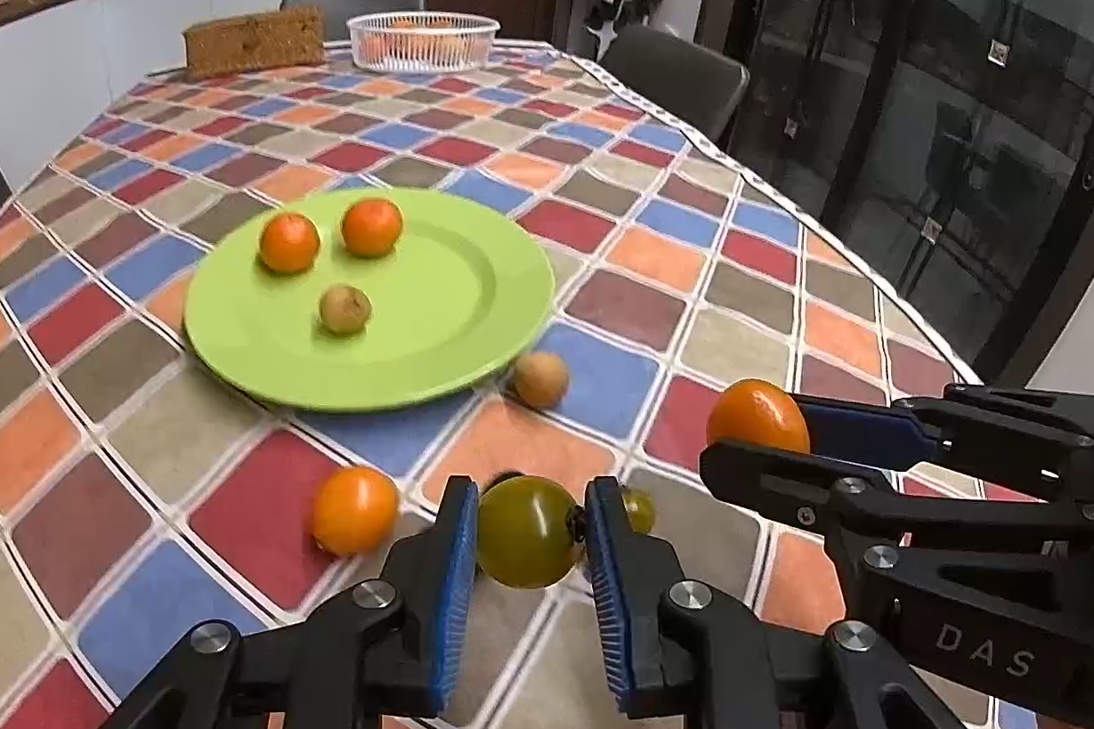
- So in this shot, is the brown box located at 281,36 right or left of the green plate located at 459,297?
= left
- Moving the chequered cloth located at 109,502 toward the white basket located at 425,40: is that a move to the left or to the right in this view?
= right
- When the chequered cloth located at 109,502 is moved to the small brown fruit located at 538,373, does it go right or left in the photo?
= right
